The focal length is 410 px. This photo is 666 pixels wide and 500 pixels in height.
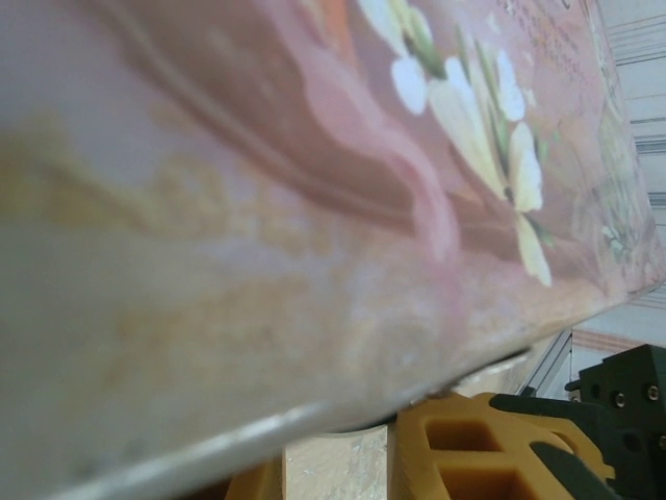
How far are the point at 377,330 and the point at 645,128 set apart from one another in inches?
25.21

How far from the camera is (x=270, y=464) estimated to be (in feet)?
0.201

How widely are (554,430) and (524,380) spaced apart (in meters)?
0.413

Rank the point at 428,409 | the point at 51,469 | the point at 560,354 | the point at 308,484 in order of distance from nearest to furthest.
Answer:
the point at 51,469 → the point at 428,409 → the point at 308,484 → the point at 560,354

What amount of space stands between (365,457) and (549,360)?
1.419ft

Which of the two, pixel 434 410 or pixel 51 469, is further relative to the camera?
pixel 434 410

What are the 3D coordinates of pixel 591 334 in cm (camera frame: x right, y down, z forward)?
(42.0, 14.0, 64.1)

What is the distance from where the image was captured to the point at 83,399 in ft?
0.100

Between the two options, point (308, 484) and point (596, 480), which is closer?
point (596, 480)

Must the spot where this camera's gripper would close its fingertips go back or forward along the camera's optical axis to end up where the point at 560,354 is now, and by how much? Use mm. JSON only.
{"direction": "forward", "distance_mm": 522}

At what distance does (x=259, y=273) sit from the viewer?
4.0cm

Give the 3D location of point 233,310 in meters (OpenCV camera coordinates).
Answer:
(-0.009, 0.006, 0.038)

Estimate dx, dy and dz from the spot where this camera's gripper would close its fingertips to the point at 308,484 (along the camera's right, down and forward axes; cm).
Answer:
(-1.2, 9.5, 12.6)

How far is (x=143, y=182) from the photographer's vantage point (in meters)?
0.035

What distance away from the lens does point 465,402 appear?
0.249 ft

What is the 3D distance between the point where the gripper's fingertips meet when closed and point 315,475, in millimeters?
159

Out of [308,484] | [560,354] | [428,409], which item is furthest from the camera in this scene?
[560,354]

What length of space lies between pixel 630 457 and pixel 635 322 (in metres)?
0.588

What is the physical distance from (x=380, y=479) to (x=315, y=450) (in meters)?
0.076

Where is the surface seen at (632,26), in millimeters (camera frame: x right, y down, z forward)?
(371, -270, 492)

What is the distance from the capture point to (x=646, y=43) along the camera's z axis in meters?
0.488

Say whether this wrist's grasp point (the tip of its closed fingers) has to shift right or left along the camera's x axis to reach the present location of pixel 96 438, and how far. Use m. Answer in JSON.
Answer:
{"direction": "left", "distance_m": 0.019}

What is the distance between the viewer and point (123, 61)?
0.114 feet

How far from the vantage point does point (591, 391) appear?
0.534 ft

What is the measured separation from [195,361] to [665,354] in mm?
173

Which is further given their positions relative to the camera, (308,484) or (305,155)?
(308,484)

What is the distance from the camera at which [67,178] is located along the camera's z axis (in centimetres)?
3.2
